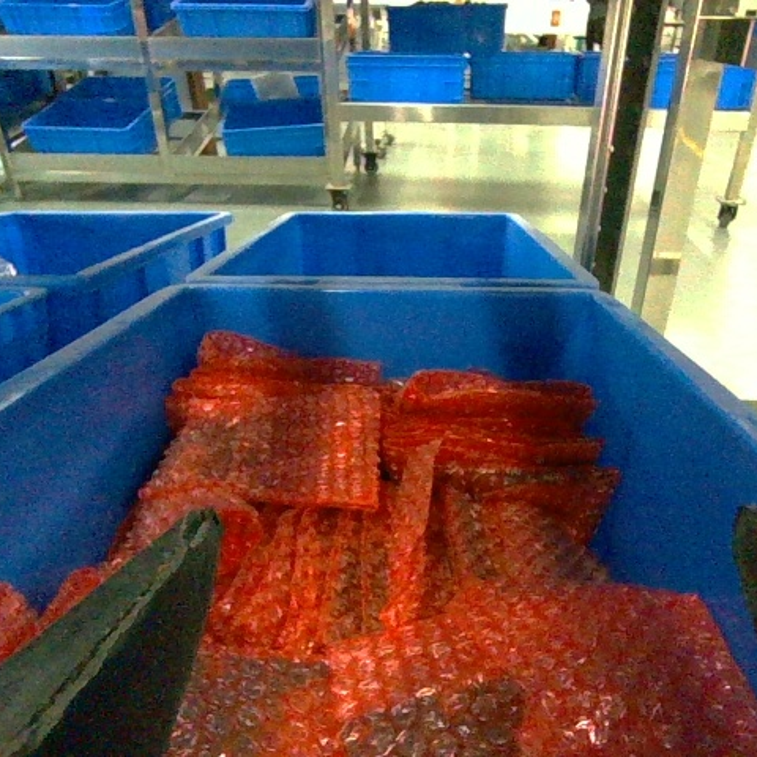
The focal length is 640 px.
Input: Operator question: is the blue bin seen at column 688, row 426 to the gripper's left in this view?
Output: no
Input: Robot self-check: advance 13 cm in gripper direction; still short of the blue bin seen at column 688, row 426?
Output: yes
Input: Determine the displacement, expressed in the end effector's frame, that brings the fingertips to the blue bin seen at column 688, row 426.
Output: right: 12.5 cm; down: 10.2 cm; forward: 19.1 cm
